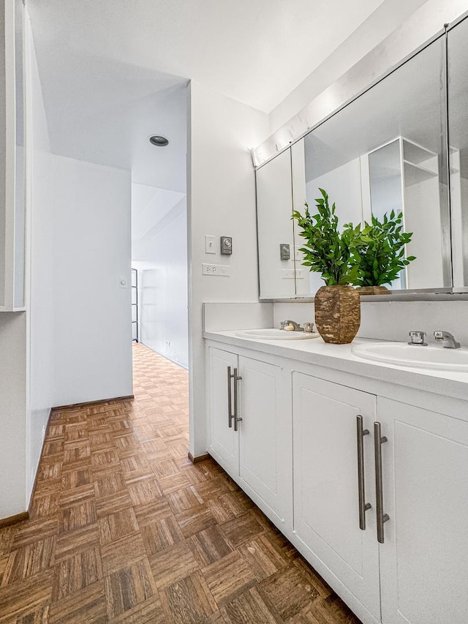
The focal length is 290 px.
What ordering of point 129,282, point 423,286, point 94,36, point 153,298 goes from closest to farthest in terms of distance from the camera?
point 423,286
point 94,36
point 129,282
point 153,298

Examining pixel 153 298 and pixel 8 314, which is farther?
pixel 153 298

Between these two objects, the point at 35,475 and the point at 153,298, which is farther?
the point at 153,298

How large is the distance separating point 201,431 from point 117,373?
1565mm

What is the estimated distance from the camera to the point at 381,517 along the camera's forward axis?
740 millimetres

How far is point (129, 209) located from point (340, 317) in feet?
8.88

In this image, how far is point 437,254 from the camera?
115 centimetres

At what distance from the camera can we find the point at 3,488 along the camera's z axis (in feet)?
4.20

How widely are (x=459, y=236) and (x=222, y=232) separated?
1.28 m

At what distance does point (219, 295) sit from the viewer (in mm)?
1912

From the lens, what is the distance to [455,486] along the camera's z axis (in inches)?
23.9

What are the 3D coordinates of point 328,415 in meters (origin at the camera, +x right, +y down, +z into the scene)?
(0.30, 0.33, 0.92)

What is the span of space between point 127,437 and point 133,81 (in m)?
2.44

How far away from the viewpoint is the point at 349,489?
0.85 meters

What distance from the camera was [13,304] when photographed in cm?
116

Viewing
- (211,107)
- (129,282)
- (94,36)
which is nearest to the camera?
(94,36)

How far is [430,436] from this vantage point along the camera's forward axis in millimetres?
654

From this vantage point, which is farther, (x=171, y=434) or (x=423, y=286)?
(x=171, y=434)

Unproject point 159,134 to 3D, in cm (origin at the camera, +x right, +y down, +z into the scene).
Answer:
(-63, -150, 246)

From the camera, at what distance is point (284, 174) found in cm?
192

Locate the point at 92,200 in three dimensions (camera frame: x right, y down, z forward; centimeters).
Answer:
(-142, -113, 293)

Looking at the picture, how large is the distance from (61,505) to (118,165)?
9.62ft

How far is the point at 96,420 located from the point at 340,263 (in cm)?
234
